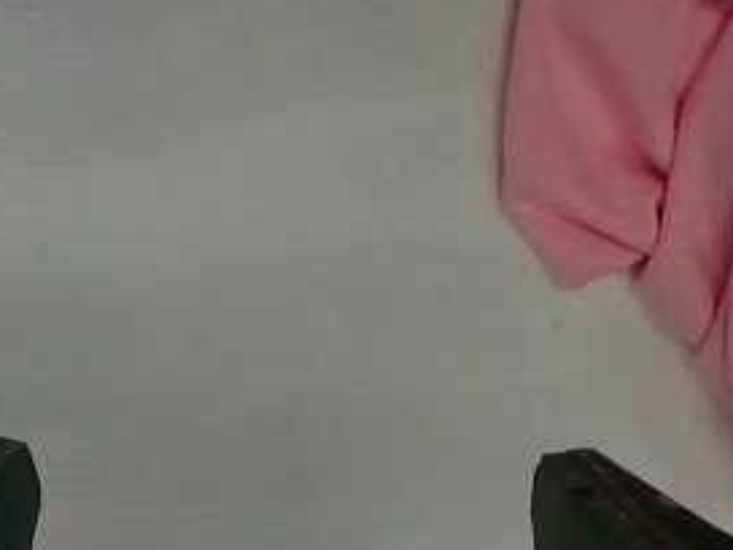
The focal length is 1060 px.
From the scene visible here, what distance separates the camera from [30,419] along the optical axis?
258 mm

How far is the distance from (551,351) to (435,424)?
4.0 cm

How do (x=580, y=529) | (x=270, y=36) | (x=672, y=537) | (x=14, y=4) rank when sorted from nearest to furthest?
(x=672, y=537) < (x=580, y=529) < (x=14, y=4) < (x=270, y=36)

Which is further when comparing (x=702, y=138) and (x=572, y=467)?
(x=702, y=138)

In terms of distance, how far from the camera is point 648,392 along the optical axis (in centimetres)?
32.0

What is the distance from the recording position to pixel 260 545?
287 mm

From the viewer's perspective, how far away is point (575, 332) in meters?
0.307

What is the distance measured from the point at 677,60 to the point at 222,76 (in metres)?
0.118

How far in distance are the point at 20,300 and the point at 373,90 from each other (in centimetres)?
10.2

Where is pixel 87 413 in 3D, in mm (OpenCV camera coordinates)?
(-71, 35, 262)

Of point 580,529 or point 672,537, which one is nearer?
point 672,537

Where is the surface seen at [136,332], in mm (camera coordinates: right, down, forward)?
(-58, 15, 262)

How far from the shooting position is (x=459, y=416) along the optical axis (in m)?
0.300

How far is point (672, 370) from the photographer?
322 millimetres

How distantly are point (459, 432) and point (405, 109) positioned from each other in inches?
3.66

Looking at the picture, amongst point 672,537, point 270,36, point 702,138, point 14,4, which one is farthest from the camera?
point 702,138

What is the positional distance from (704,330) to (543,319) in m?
0.046

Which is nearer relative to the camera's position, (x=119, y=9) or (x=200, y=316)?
(x=119, y=9)

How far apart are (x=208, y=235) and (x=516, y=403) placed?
104 millimetres

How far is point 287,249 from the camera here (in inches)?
10.69

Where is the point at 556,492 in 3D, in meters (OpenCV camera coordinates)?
(0.025, 0.028, 0.136)

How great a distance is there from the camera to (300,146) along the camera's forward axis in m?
0.267

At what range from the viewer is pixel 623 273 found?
0.308 m
